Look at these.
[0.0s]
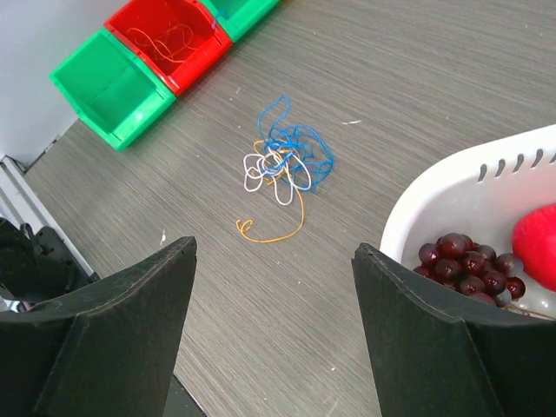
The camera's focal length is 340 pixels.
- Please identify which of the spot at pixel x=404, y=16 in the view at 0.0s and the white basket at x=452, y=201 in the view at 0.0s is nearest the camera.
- It's the white basket at x=452, y=201 in the view at 0.0s.
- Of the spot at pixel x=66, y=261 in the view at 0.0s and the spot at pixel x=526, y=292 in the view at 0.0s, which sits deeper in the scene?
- The spot at pixel x=66, y=261 in the view at 0.0s, I'd say.
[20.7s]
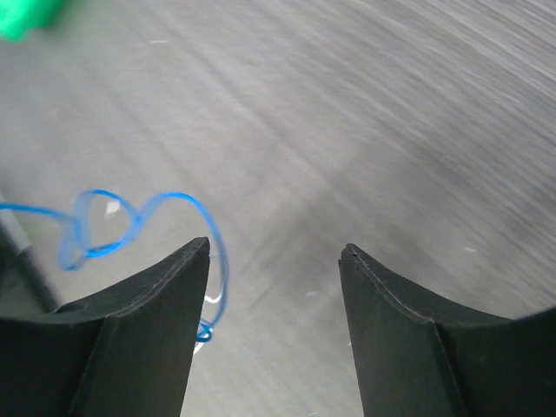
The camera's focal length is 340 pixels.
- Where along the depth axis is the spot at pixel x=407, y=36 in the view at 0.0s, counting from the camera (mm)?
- 463 mm, roughly.
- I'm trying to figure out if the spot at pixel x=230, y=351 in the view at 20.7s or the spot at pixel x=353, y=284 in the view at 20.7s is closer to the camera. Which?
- The spot at pixel x=353, y=284 in the view at 20.7s, it seems.
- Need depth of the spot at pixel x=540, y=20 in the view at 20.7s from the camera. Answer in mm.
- Maybe 153 mm.
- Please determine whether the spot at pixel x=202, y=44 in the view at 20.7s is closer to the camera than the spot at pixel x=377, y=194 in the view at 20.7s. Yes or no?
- no
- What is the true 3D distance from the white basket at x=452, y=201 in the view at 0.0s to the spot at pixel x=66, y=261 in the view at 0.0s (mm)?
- They're about 487 mm apart.
